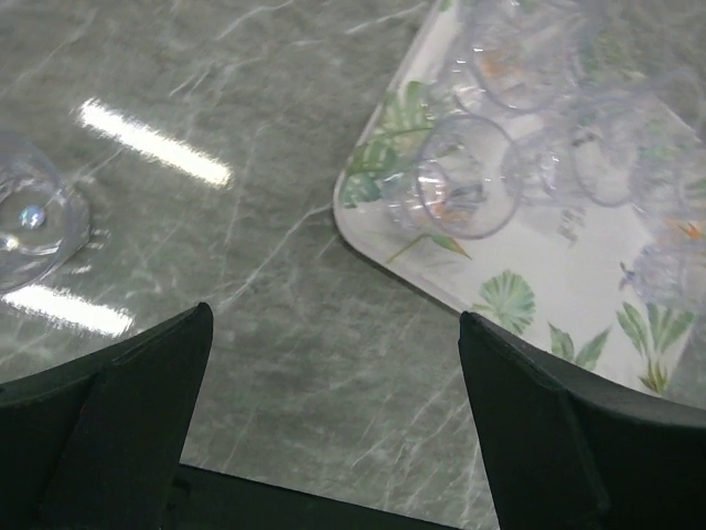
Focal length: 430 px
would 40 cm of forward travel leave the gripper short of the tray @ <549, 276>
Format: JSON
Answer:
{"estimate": false}
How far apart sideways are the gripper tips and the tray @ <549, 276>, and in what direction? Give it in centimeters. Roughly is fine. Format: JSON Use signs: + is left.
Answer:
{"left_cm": -20}
